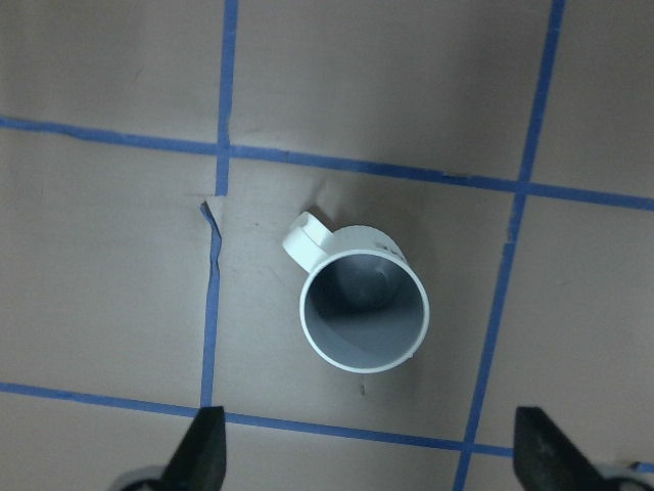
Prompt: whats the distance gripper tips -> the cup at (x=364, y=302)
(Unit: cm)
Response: Looks like 24.0 cm.

